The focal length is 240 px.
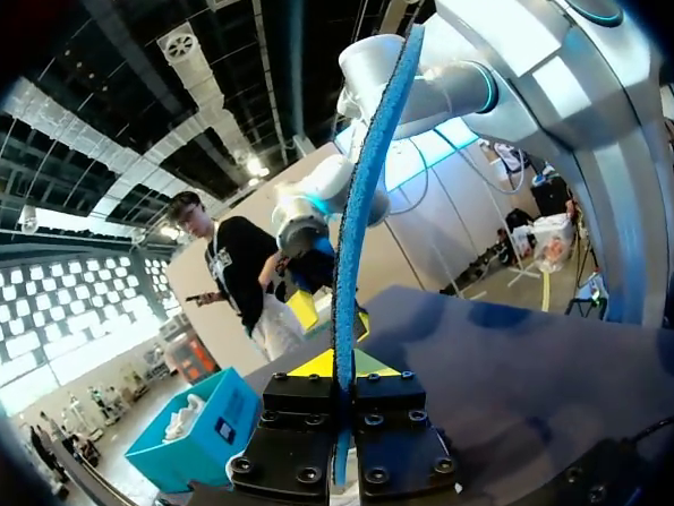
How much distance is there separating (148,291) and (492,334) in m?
7.304

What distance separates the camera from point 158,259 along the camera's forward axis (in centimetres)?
564.2

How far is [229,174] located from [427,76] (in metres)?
6.364

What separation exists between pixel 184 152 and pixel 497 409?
5.793 meters

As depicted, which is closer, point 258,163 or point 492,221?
point 492,221

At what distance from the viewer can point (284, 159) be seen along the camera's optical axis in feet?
20.117

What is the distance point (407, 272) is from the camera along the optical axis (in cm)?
222.9

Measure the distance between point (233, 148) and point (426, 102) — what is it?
5461 millimetres

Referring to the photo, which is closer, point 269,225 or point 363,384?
point 363,384

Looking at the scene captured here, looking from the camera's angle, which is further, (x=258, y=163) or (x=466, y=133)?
(x=258, y=163)

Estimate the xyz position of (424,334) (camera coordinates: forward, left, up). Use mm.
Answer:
(507, -201, -189)

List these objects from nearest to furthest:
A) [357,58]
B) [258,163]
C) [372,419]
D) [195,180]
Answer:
[372,419] → [357,58] → [195,180] → [258,163]

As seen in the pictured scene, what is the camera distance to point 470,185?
89.47 inches

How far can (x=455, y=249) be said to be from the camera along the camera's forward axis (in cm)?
230.6

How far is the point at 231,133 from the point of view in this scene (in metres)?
4.167

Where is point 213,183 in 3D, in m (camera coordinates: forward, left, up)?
(5.445, 3.201, 1.798)

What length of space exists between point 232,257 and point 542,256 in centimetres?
232.8

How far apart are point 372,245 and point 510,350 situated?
193.2 centimetres

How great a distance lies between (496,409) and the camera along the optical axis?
206mm

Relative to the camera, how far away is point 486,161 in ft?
7.477

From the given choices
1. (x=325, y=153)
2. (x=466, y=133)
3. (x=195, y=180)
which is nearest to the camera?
(x=466, y=133)

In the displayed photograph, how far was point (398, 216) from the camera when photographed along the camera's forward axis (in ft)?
7.337

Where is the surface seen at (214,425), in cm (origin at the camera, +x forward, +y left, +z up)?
(35.7, 26.1, -35.7)
